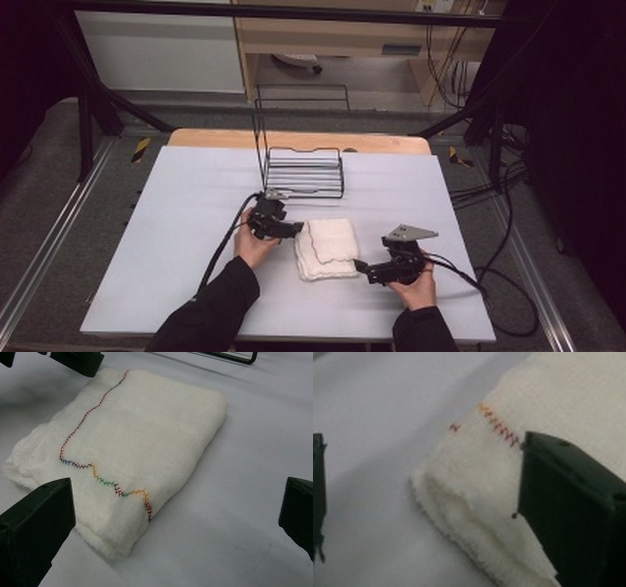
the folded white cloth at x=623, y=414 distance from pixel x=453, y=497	0.07 meters
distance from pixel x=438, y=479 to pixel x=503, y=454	0.02 meters
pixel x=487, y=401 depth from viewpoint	0.13 meters
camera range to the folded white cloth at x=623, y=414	0.15 meters
